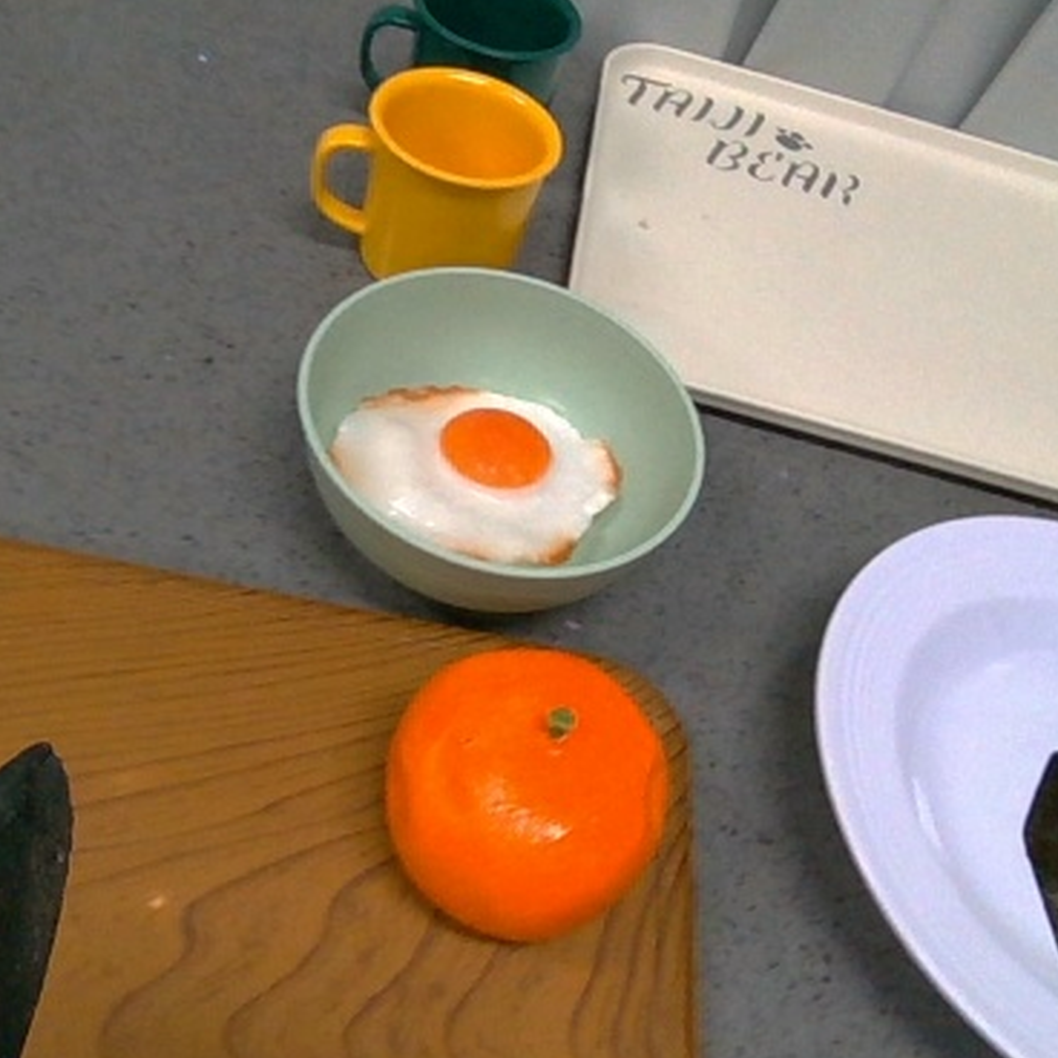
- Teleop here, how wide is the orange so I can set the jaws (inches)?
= 2.9
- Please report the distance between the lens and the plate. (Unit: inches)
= 15.5
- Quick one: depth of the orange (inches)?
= 10.9
